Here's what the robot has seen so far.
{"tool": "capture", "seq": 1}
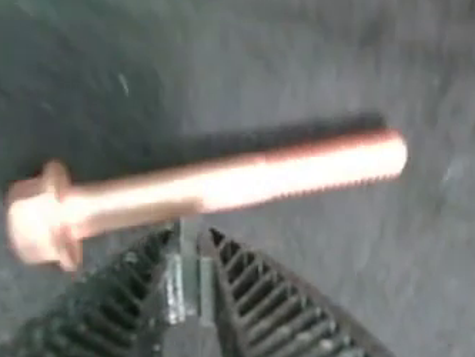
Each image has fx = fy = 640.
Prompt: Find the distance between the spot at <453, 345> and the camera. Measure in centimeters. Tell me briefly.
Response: 16 cm or so.

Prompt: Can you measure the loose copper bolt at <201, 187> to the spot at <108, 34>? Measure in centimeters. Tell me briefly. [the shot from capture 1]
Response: Estimated: 4 cm.

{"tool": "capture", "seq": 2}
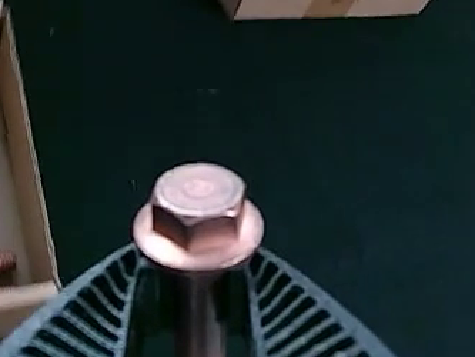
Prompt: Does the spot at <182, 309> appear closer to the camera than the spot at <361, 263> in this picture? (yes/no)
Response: Yes

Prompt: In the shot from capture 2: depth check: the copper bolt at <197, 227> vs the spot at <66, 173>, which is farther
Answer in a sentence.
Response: The spot at <66, 173> is further.

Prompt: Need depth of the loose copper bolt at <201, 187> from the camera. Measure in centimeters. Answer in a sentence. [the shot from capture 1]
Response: It's roughly 14 cm from the lens.

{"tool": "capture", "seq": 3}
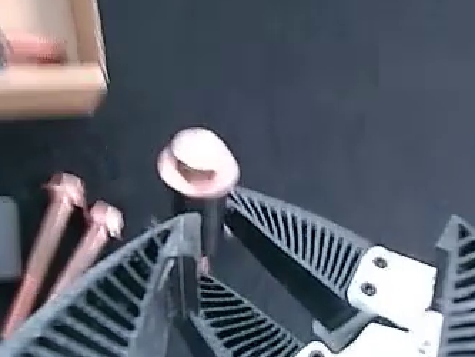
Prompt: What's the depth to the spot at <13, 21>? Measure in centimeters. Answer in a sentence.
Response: The depth is 34 cm.

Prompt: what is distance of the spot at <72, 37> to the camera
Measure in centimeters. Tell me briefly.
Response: 35 cm from the camera.

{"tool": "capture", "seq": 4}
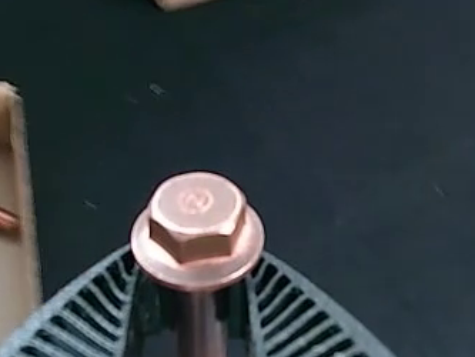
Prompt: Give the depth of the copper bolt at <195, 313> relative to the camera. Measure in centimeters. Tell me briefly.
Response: 12 cm from the camera.

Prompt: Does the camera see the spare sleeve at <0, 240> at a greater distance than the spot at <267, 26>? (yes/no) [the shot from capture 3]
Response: No

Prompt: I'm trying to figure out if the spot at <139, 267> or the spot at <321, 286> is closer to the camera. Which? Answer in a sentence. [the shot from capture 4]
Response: That's the spot at <139, 267>.

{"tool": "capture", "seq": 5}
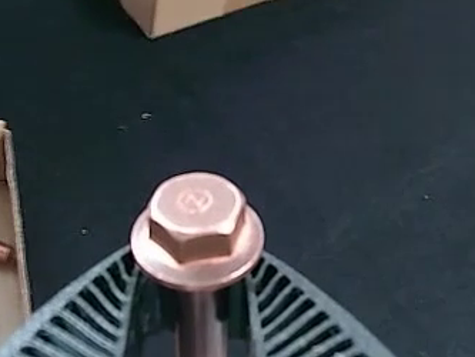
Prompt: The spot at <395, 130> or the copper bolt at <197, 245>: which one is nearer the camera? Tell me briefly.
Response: The copper bolt at <197, 245>, by the look of it.

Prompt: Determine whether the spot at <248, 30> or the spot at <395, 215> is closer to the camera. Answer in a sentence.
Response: Pretty sure it's the spot at <395, 215>.

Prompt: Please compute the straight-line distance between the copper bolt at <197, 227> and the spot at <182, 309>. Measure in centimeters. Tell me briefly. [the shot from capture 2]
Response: Looks like 2 cm.

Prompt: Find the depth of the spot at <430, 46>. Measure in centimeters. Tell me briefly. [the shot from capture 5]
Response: Approximately 53 cm.

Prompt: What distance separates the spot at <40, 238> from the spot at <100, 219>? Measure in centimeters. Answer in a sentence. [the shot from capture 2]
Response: My estimate is 5 cm.

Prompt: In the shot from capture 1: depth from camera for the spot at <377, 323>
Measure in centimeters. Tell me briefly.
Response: Roughly 16 cm.

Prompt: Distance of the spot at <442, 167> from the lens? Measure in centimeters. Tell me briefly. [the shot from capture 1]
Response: Estimated at 14 cm.

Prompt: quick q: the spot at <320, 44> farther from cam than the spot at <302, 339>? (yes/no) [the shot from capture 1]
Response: Yes

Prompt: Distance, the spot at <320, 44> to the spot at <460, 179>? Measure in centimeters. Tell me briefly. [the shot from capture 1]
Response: About 5 cm.

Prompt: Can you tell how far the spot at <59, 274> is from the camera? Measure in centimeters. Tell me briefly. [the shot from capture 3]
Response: Estimated at 31 cm.

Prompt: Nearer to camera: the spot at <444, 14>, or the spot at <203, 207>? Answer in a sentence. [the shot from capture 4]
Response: That would be the spot at <203, 207>.

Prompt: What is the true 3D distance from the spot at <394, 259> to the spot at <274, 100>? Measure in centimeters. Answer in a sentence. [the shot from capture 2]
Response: It comes to 14 cm.

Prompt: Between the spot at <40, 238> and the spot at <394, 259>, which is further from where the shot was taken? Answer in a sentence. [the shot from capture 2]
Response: The spot at <394, 259> is further.

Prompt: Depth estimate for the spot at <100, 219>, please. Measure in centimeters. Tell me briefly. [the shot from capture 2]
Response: 35 cm.

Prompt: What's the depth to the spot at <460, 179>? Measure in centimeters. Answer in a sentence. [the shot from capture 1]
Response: The depth is 14 cm.

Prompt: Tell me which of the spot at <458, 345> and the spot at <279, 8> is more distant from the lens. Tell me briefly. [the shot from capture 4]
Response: The spot at <279, 8>, I'd say.

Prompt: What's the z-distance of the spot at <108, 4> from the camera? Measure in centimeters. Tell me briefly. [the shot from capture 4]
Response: Depth: 47 cm.

